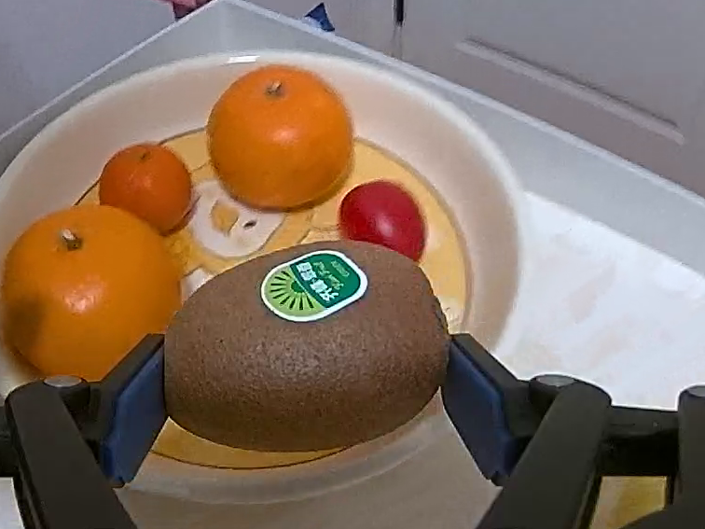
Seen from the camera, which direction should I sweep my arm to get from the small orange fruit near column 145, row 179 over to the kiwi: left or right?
right
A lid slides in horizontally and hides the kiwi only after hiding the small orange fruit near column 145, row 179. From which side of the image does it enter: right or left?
left
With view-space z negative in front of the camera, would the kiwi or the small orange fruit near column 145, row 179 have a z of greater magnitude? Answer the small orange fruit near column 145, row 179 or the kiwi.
the small orange fruit
